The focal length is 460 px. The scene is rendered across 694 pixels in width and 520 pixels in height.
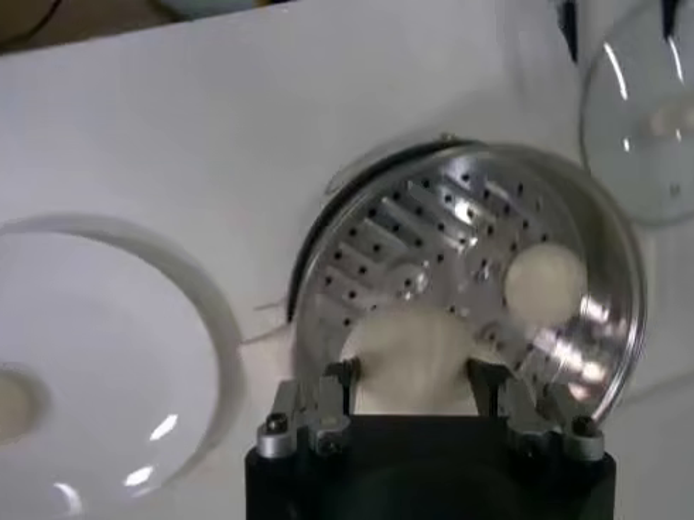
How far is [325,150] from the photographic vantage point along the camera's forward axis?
516mm

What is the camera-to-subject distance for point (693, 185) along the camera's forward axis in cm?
59.7

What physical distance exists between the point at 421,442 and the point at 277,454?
46mm

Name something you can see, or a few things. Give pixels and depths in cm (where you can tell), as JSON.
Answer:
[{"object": "perforated floor", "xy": [416, 246], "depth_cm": 40.1}, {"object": "baozi", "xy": [412, 361]}]

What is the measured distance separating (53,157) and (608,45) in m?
0.63

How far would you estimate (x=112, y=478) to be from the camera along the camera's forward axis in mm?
559

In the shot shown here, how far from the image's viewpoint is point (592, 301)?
41.4cm

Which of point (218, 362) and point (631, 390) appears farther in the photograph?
point (631, 390)

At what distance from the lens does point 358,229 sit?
0.39 m

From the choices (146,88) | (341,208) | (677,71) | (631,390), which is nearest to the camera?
(341,208)

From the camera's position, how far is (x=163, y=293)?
20.01 inches

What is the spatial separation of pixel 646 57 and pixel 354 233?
0.46m

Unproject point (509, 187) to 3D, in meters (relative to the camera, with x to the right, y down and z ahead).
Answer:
(0.145, -0.065, 0.400)

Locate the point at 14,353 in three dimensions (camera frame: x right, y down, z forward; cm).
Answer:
(-34.5, 9.8, 51.6)

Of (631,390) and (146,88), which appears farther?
(631,390)

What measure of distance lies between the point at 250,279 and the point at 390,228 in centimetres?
21.1

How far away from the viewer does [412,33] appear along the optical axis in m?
0.50

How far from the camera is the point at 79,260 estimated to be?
0.49 metres
